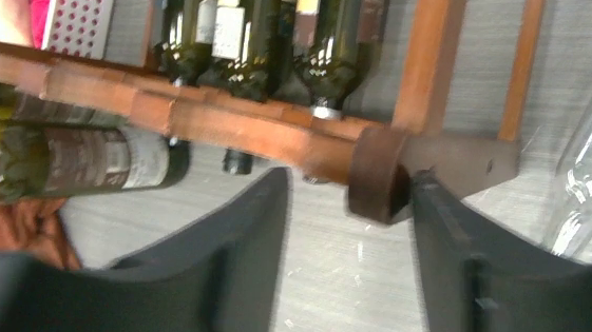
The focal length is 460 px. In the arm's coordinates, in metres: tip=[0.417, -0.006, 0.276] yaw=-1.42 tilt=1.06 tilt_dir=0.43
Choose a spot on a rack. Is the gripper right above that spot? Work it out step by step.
Rack: at (357, 152)
Spot straight below the gripper: (347, 175)
Gap right in the image ~ 0.006 m
Gap up in the image ~ 0.007 m
Image right, in the arm's axes = (cos(yaw), sin(yaw)) = (cos(-1.42), sin(-1.42)) = (0.150, -0.989)
Image up, in the arm's axes = (-sin(yaw), cos(yaw)) = (0.989, 0.150)
Move = gap right * image right + gap up * image up = 0.006 * (0.150, -0.989) + 0.007 * (0.989, 0.150) = (0.008, -0.005) m
Target = tip + move = (0.417, -0.006) + (0.008, -0.005) = (0.425, -0.011) m
Length of the move = sqrt(0.008**2 + (-0.005)**2) = 0.009 m
Lined up (within 0.02 m)? 0.009 < 0.02, so yes
